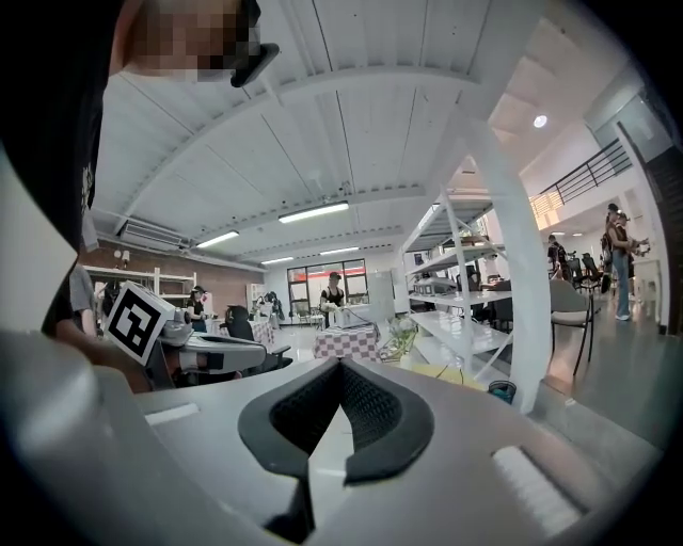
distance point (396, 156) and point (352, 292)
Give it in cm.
378.8cm

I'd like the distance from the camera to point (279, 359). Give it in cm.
153.5cm

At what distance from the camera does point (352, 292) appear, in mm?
4914mm

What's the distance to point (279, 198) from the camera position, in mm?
2470mm

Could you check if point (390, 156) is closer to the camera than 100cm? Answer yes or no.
No

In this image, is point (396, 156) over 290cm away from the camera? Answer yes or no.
No

